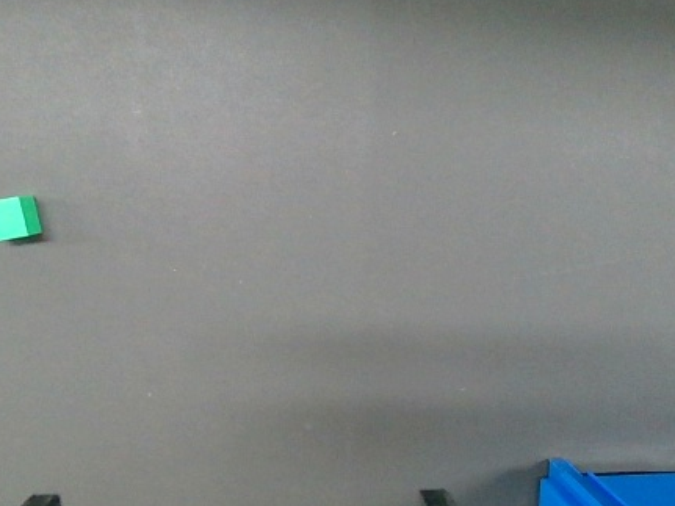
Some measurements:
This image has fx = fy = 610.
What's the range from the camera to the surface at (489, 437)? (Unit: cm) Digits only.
61
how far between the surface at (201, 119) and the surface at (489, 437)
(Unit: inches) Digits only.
16
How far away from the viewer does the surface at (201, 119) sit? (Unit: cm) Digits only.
55
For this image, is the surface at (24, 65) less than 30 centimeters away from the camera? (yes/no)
no
